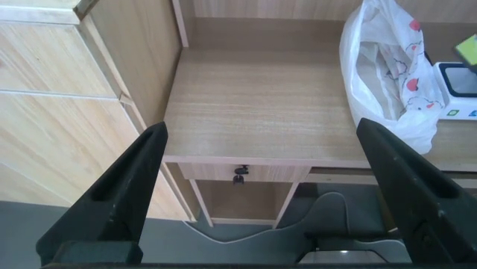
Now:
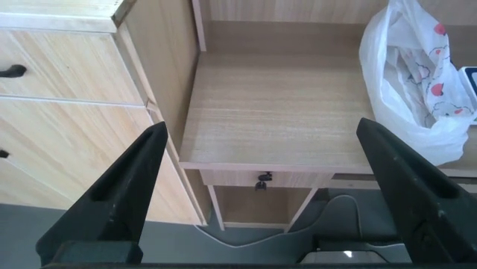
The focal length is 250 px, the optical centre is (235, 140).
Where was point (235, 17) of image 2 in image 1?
[218, 14]
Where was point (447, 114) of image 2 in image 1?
[419, 108]
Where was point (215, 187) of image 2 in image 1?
[197, 181]
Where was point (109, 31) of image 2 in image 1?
[72, 23]
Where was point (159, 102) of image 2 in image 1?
[133, 96]
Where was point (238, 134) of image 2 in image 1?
[215, 128]
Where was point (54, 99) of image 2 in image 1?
[28, 92]
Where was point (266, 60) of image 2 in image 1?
[247, 55]
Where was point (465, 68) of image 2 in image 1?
[439, 63]
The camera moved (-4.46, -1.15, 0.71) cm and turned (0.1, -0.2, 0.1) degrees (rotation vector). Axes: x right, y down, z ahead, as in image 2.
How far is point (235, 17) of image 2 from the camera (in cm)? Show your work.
Match in image 1: (218, 14)
Lens distortion: small
Without the rotation = (218, 14) rotated by (-0.1, 0.2, -0.1) degrees = (219, 15)
Shift in x = 219 - 235 = -16 px
Pixels from centre = 219 - 235 = -16 px
Depth = (focal length × move right - pixels from centre × move ahead) / shift = (250 × (-4.46) - (-16) × 0.71) / (-16) = (-1115 - (-11.36)) / (-16) = -1103.64 / (-16) = 69.0 cm
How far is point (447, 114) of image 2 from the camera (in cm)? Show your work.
Match in image 1: (419, 108)
Lens distortion: small
Without the rotation = (419, 108) rotated by (-0.1, 0.2, -0.1) degrees = (420, 108)
Shift in x = 420 - 447 = -27 px
Pixels from centre = 420 - 235 = 185 px
Depth = (focal length × move right - pixels from centre × move ahead) / shift = (250 × (-4.46) - 185 × 0.71) / (-27) = (-1115 - 131.35) / (-27) = -1246.35 / (-27) = 46.2 cm
